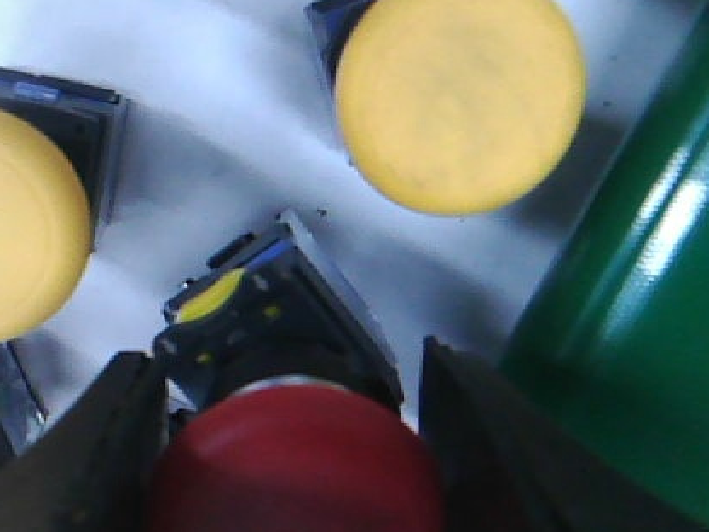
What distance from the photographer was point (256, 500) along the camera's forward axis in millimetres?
101

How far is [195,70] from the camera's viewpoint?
19.3cm

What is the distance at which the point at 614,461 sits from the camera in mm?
157

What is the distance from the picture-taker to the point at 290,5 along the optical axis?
0.191m

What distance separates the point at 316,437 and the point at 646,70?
147 mm

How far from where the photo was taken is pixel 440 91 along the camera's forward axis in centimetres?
12.6

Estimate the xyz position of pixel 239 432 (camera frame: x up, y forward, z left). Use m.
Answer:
(-0.020, 0.102, 0.014)

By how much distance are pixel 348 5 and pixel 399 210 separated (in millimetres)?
56

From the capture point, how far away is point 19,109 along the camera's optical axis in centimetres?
15.3

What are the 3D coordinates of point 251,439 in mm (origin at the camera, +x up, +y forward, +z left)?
(-21, 101, 12)

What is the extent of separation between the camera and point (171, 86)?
193 millimetres

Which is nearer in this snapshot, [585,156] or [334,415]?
[334,415]

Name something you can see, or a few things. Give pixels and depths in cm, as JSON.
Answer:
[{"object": "red button", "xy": [293, 519], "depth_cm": 10.2}]

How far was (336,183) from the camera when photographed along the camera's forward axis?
206mm

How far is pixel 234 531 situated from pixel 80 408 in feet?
0.078

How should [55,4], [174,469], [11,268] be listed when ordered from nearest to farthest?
[174,469], [11,268], [55,4]

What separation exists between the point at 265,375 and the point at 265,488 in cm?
3.2

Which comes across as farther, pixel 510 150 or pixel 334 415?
pixel 510 150
